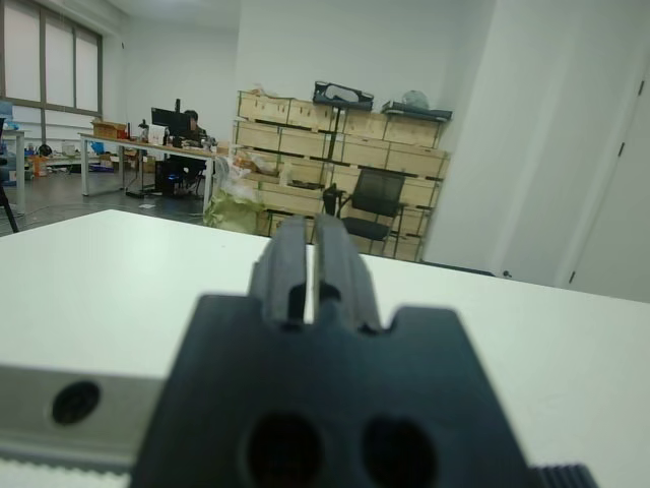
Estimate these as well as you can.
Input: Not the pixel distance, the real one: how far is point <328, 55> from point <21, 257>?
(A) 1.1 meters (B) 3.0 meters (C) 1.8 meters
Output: B
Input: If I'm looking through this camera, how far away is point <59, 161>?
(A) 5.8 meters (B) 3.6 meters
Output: B
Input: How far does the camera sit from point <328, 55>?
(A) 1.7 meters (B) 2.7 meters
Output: B
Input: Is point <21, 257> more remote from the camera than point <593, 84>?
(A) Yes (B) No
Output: B
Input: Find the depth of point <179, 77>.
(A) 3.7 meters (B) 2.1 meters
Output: A
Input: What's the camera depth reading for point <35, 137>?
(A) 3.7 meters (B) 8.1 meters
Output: A
